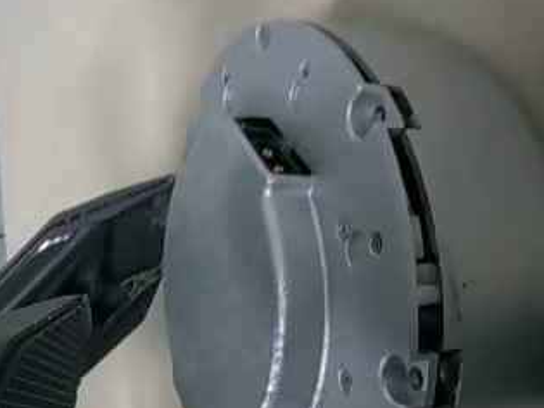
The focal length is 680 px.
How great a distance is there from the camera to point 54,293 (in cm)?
14.3

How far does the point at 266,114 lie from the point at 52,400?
0.053 m

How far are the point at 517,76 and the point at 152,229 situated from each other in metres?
0.078

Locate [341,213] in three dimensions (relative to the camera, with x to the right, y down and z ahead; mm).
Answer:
(9, 1, 91)

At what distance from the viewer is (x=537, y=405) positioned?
89mm

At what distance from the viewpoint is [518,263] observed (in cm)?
8.5

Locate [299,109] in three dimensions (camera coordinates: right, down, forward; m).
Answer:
(0.004, -0.013, 0.100)

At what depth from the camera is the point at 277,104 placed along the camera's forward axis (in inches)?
4.14

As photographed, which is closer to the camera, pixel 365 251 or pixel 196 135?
pixel 365 251

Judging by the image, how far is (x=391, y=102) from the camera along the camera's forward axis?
0.277ft

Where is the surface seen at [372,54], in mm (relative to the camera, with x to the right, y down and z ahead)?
(13, -19, 91)

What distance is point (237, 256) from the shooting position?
0.359 ft

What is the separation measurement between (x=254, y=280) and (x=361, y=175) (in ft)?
0.092

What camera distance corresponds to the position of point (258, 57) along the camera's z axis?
0.352ft

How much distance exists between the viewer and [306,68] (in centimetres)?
9.7

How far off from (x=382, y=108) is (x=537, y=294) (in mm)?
30

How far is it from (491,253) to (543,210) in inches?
0.41

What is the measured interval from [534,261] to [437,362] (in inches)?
0.73

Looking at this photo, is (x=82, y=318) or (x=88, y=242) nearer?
(x=82, y=318)

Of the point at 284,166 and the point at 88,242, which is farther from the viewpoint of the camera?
the point at 88,242

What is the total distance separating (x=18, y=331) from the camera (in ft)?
0.254
